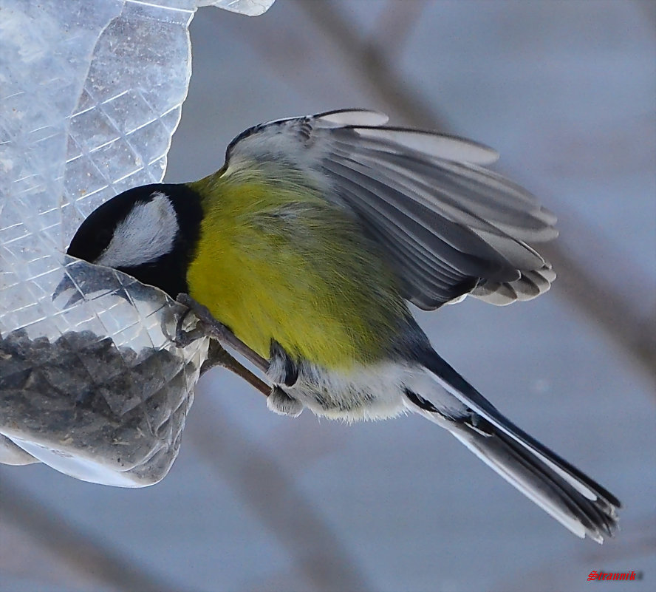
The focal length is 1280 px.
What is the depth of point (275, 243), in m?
0.291
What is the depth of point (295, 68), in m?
0.437
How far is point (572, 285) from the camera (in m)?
0.345
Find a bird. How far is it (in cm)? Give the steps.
Pixel: (354, 277)
Edges: (133, 188), (616, 499)
Apparent span = √((616 − 133)² + (499 − 188)²) = 574 px
True span ≈ 13.2 cm
Depth = focal length × true span ÷ apparent span = 1280 × 13.2 ÷ 574 = 29.4 cm
